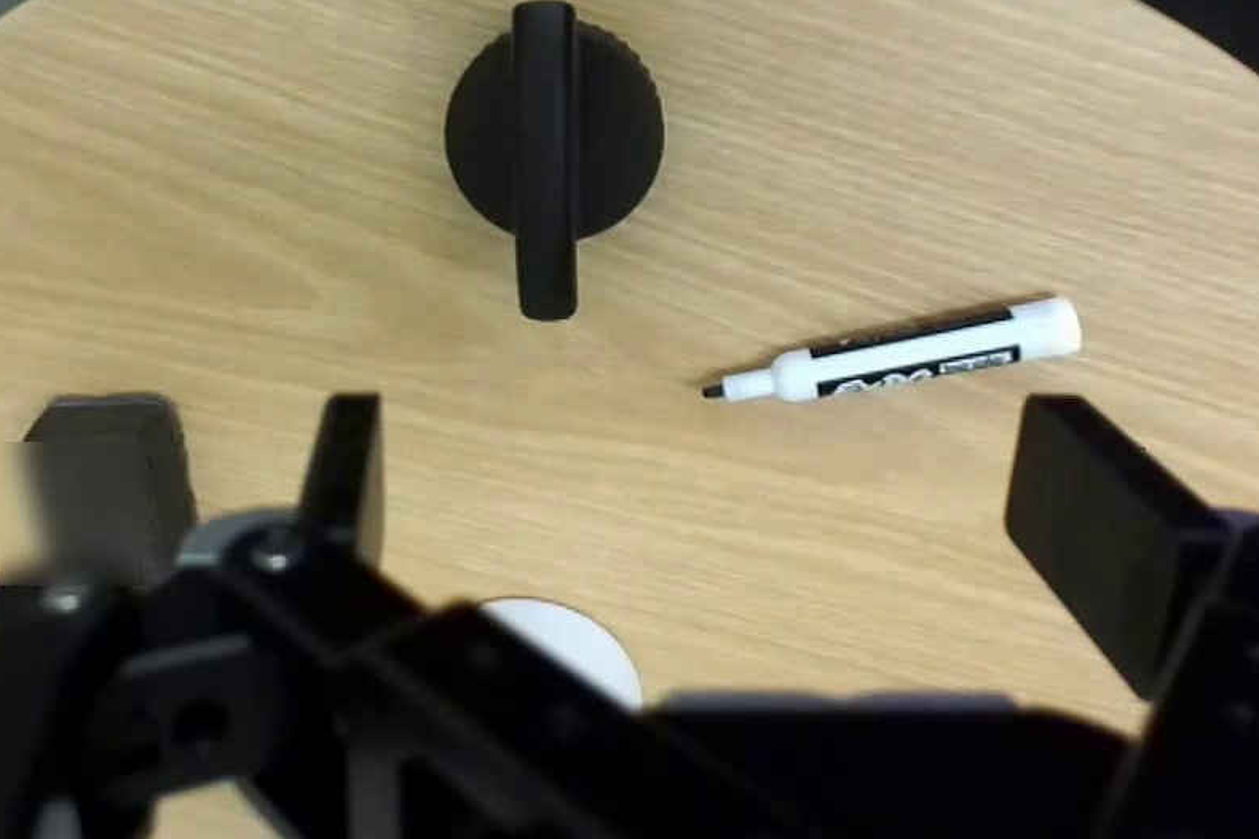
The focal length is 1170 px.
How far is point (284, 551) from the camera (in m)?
0.12
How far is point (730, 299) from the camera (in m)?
0.40
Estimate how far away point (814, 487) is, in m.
0.42
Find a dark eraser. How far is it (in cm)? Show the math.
Position in the image: (133, 433)
Opposite edges: (29, 501), (189, 477)
Size in pixels = sqrt((189 - 29)**2 + (501 - 477)**2) = 162 px
Real size ~ 5.6 cm
Distance = focal length * real size / size in pixels = 1170 * 5.6 / 162 = 40.4 cm
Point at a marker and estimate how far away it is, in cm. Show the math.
Position in the image: (911, 356)
Opposite edges: (703, 387), (1079, 322)
Size in pixels = sqrt((1079 - 703)**2 + (387 - 322)**2) = 382 px
Real size ~ 11.8 cm
Distance = focal length * real size / size in pixels = 1170 * 11.8 / 382 = 36.1 cm
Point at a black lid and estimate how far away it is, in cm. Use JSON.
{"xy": [623, 134], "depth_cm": 35.2}
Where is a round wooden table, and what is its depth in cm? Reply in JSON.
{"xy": [209, 129], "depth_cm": 39.3}
